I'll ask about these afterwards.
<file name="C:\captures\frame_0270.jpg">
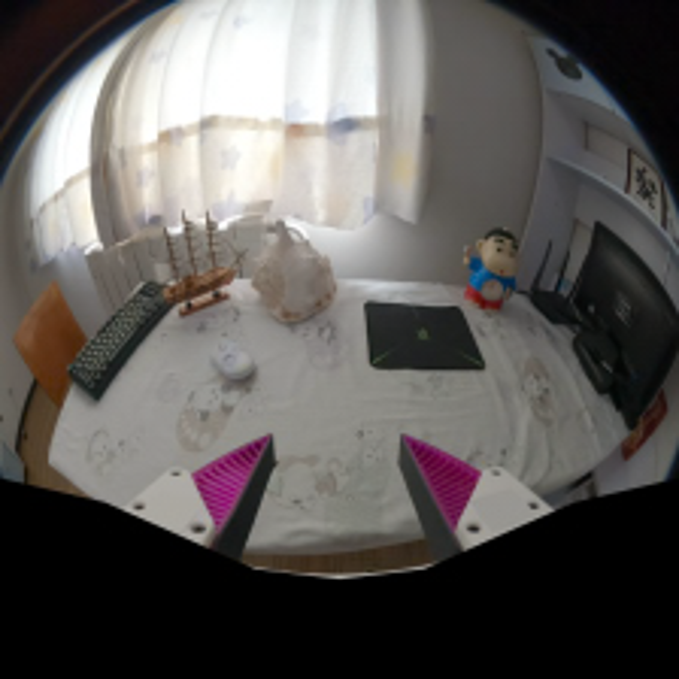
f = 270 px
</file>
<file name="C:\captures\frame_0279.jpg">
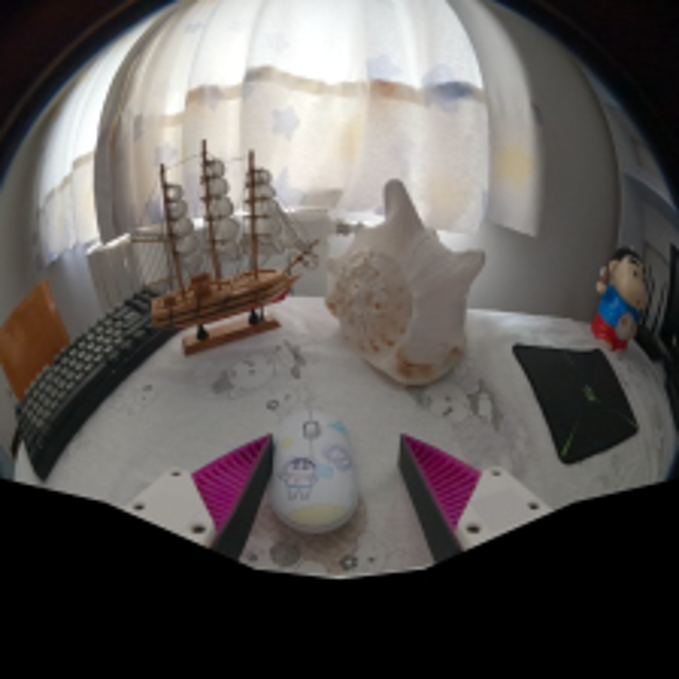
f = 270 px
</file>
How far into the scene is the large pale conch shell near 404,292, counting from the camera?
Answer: 0.248 m
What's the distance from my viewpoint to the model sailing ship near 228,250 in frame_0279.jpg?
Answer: 0.259 m
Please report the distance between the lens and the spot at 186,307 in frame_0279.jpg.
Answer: 0.255 m
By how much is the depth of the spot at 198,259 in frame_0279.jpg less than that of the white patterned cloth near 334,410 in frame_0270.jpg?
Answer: 0.161 m
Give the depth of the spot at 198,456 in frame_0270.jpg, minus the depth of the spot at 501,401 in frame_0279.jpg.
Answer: 0.077 m
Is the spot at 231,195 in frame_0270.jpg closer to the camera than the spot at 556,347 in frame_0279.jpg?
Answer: no
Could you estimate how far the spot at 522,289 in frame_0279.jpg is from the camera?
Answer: 0.609 m
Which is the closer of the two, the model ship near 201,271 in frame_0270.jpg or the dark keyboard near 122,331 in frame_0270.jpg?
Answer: the dark keyboard
